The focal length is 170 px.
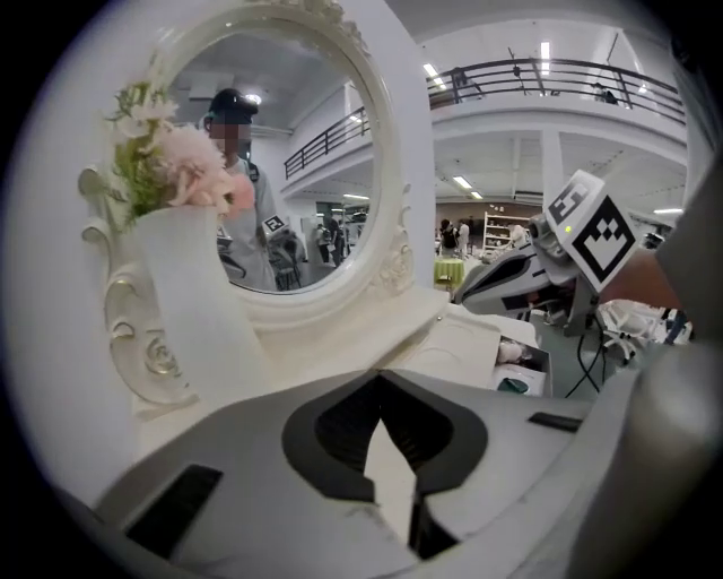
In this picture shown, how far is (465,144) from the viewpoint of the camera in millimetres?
2005

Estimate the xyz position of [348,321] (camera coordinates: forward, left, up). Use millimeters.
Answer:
(362, 51, -82)

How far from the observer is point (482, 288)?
18.0 centimetres

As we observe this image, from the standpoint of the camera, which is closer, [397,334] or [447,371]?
[447,371]

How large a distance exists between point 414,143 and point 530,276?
1.783 ft

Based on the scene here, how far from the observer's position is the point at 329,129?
125.79 inches

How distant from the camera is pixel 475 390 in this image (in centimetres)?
6.5

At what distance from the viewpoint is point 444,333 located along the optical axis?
1.146ft

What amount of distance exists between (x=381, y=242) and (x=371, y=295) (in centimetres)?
13.0

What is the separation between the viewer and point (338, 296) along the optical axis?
32.1 cm

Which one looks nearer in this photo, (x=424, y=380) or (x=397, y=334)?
(x=424, y=380)

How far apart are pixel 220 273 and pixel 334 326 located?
23.7 cm

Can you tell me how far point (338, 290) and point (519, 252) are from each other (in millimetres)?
294

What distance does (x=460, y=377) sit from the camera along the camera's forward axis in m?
0.234

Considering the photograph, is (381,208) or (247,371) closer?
(247,371)

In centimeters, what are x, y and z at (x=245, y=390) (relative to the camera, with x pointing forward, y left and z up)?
(13.4, 12.9, -10.9)

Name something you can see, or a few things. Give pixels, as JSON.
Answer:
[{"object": "open box", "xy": [548, 361]}]

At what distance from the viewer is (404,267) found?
1.559 ft
